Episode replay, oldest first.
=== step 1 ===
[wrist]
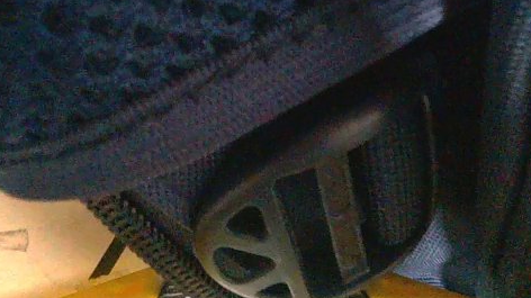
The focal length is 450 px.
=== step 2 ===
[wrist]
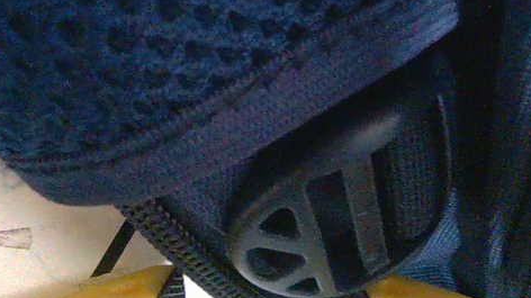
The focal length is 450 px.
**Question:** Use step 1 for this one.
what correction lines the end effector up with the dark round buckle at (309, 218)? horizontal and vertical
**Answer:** 7 millimetres to the right; 31 millimetres up.

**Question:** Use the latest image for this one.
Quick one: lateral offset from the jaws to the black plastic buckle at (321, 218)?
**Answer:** 9 millimetres to the right.

